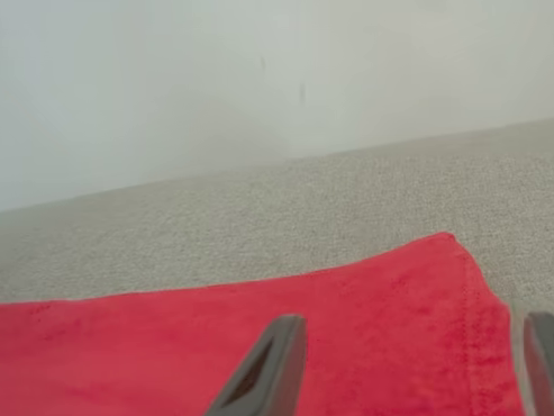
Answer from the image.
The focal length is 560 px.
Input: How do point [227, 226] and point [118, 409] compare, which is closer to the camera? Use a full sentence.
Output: In the comparison between point [227, 226] and point [118, 409], the closer to the camera is point [118, 409].
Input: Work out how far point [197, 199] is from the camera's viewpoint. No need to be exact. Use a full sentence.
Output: Measured from the camera, point [197, 199] is 39cm away.
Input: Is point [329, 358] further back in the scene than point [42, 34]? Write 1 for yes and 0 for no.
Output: 0
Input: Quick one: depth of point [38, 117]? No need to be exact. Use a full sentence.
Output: Point [38, 117] is at a depth of 62cm.
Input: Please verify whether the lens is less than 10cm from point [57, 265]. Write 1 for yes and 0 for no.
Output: 0
